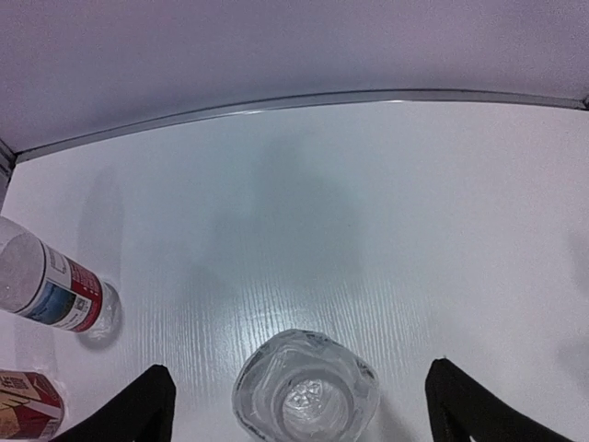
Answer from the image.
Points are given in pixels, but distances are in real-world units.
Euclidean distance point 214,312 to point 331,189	18.2 centimetres
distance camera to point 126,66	35.4 centimetres
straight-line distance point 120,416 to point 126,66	41.9 centimetres
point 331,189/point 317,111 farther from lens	Point 317,111
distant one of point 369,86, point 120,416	Point 369,86
